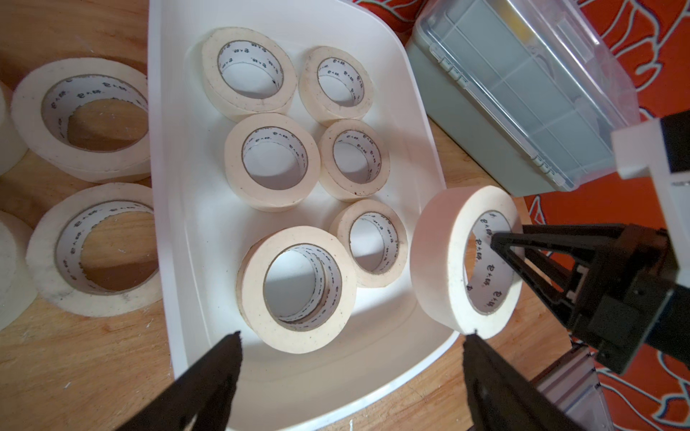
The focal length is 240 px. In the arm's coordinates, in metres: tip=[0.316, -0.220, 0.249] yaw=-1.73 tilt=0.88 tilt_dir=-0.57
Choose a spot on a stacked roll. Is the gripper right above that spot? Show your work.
Stacked roll: pixel (299, 291)
Where the gripper would land: (275, 315)
Offset right in the image ≈ 0.038 m
Offset up in the image ≈ 0.021 m
Image right, in the arm's axes = (cos(yaw), sin(yaw)) = (cos(-1.73), sin(-1.73)) = (-0.159, -0.987)
Image up, in the arm's axes = (-sin(yaw), cos(yaw)) = (0.987, -0.159)
Move = offset right × image right + offset up × image up = 0.038 × (-0.159, -0.987) + 0.021 × (0.987, -0.159) = (0.015, -0.041) m
Target = tip + move = (0.316, -0.220) + (0.015, -0.041) = (0.331, -0.261) m
Length of the move = √(0.015² + (-0.041)²) = 0.044 m
Lined up (within 0.02 m)? 0.044 ≥ 0.02, so no
